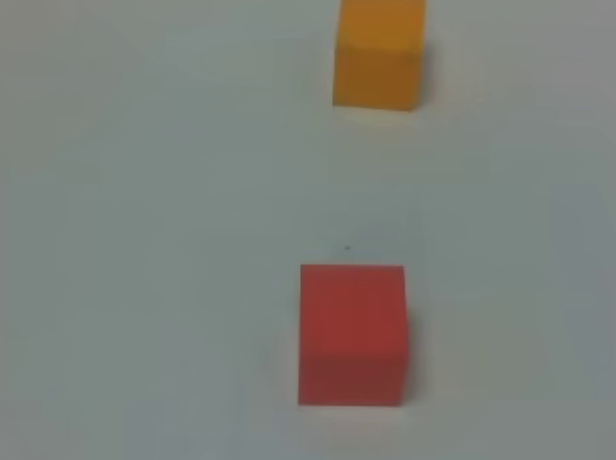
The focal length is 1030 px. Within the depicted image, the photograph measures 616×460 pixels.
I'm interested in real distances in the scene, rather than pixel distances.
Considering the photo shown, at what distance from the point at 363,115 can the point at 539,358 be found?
0.505 feet

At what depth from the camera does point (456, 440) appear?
1.289 ft

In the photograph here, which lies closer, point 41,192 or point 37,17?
point 41,192

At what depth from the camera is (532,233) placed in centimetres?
46.3

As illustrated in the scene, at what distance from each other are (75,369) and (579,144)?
262 millimetres

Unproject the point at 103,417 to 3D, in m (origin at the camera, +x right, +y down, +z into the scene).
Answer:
(-0.078, 0.072, 0.390)

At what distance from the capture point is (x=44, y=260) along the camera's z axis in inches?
17.24

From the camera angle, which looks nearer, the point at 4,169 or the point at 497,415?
the point at 497,415

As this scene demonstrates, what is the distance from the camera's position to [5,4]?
545 millimetres

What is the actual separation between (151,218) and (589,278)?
193 millimetres

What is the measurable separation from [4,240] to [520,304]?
0.223 meters

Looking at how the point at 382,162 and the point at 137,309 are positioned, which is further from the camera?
the point at 382,162

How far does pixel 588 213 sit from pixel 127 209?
0.208 metres

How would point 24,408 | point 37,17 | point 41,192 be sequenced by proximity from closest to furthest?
1. point 24,408
2. point 41,192
3. point 37,17

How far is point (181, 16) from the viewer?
0.548 metres

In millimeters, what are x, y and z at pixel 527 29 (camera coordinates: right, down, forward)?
(116, -106, 556)

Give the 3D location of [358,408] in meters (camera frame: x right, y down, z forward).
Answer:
(0.020, 0.070, 0.399)

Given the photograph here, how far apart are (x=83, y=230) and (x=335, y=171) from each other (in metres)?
0.119

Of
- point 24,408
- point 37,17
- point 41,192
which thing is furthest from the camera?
point 37,17

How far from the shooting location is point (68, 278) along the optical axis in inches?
17.01

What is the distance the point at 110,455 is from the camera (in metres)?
0.380

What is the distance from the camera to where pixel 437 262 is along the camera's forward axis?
450 mm

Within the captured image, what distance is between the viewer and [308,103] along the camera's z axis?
0.510 metres
